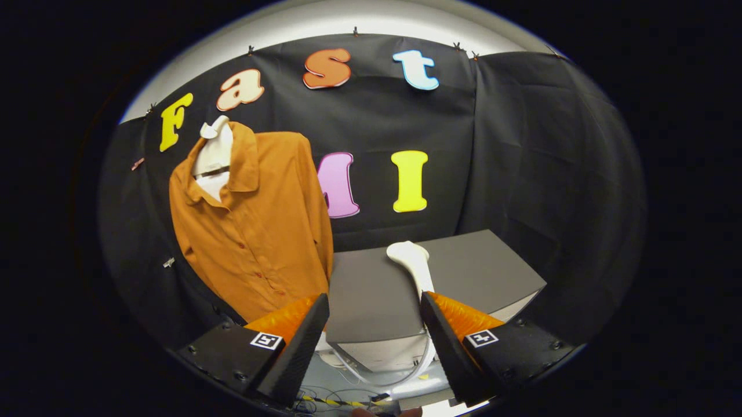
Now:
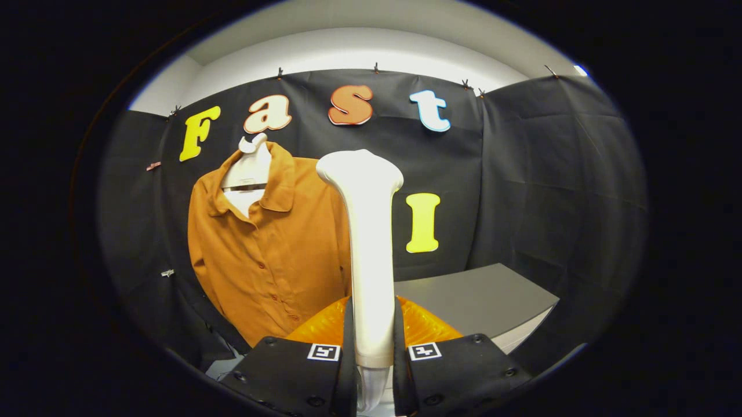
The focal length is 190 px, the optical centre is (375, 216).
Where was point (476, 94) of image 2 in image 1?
[469, 56]
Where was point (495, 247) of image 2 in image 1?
[487, 209]
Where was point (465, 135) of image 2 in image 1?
[456, 94]
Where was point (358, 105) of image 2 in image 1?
[335, 67]
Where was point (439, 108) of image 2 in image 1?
[426, 66]
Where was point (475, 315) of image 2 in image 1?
[455, 290]
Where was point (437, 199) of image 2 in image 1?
[424, 157]
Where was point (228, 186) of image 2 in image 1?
[199, 173]
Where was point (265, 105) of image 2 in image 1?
[237, 81]
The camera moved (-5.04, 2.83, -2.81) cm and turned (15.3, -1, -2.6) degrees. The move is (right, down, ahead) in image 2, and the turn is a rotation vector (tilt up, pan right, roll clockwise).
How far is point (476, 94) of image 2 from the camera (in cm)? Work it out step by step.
Same point in image 1: (469, 56)
Lens distortion: too large to triangulate
Depth by eye ≈ 79.3 cm
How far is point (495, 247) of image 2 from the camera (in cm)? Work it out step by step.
Same point in image 1: (487, 209)
Lens distortion: too large to triangulate
Depth by eye ≈ 88.5 cm
